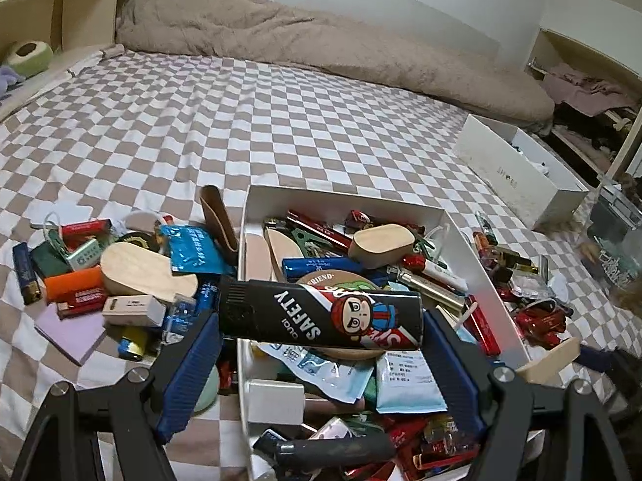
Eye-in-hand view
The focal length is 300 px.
Would a ruler show the black lighter near [321, 315] as wider than 1 cm? Answer: Yes.
What's the distance to the black lighter near [321, 315] from the camera position? Answer in centimetres. Answer: 10.2 cm.
